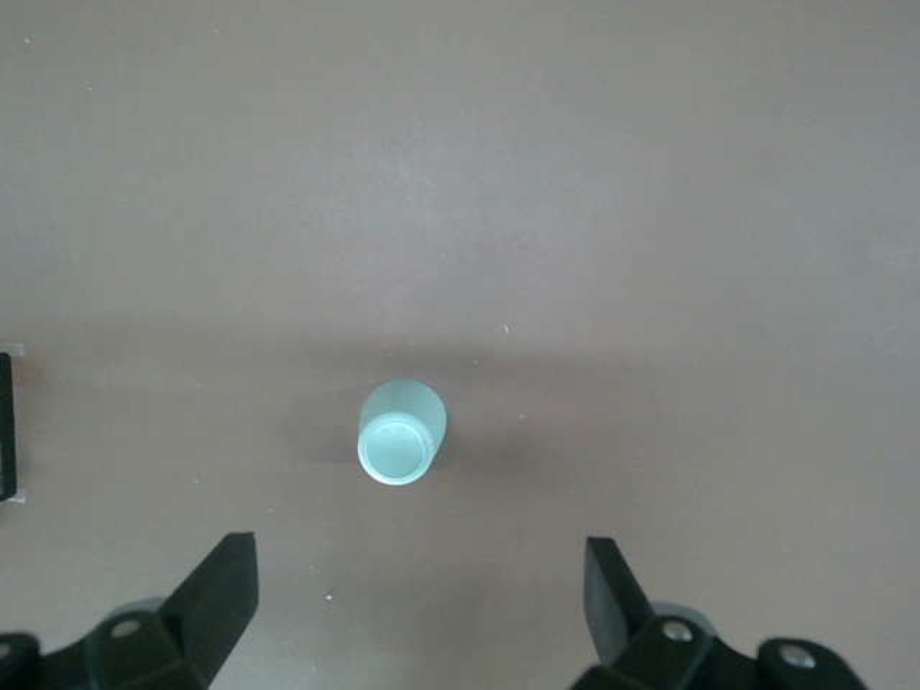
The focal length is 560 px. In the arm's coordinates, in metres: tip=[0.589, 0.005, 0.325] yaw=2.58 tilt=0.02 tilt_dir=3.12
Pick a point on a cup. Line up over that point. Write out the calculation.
Cup: at (400, 434)
Spot straight below the gripper: (440, 377)
Gap right in the image ≈ -0.029 m
Gap up in the image ≈ -0.030 m
Image right, in the arm's axes = (cos(yaw), sin(yaw)) = (cos(2.58), sin(2.58)) = (-0.846, 0.533)
Image up, in the arm's axes = (-sin(yaw), cos(yaw)) = (-0.533, -0.846)
Move = gap right × image right + gap up × image up = -0.029 × (-0.846, 0.533) + (-0.030) × (-0.533, -0.846) = (0.041, 0.010) m
New position = tip + move = (0.589, 0.005) + (0.041, 0.010) = (0.630, 0.015) m
Length of the move = √(0.041² + 0.010²) = 0.042 m
Lined up to begin with (within 0.02 m)? 0.042 ≥ 0.02, so no
